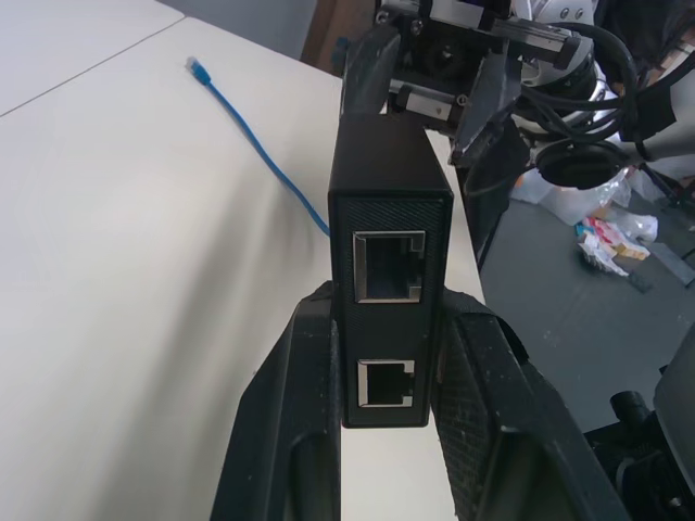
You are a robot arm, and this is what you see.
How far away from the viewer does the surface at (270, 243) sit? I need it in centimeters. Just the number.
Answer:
31.3
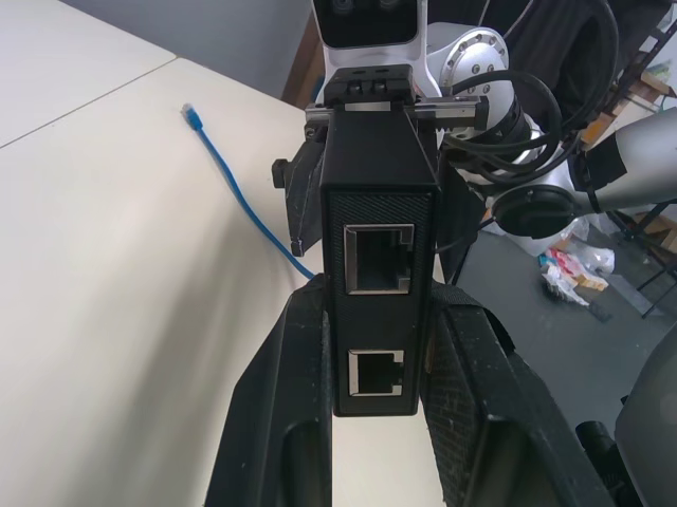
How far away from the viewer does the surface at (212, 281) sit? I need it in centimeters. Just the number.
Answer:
29.5
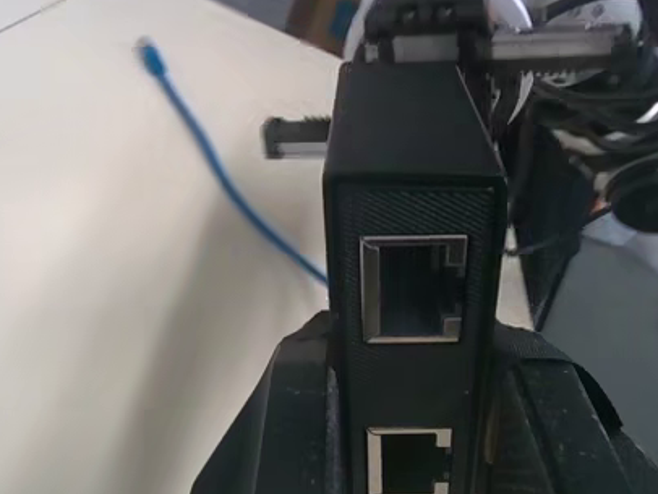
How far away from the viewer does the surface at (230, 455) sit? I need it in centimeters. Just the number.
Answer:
6.8
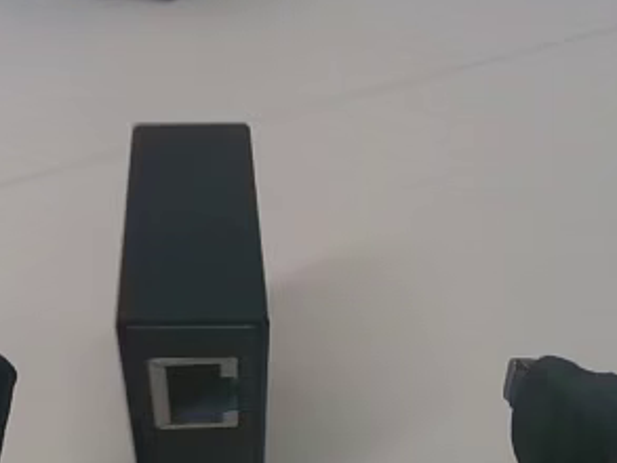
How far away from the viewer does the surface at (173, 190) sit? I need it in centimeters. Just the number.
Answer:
12.7
